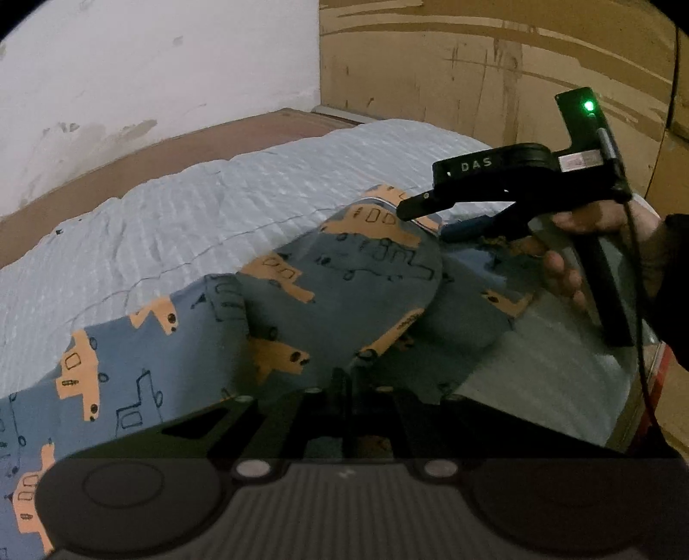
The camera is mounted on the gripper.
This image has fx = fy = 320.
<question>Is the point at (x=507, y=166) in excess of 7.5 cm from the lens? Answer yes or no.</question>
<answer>Yes.</answer>
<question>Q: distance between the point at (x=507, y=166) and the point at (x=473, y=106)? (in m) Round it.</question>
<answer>0.70 m.</answer>
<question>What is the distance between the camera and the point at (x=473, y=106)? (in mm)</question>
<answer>686 mm.</answer>
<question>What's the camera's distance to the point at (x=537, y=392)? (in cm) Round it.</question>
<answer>16 cm.</answer>
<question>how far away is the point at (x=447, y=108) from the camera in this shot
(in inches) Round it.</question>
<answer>30 in.</answer>
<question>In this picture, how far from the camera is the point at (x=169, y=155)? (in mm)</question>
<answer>816 mm.</answer>
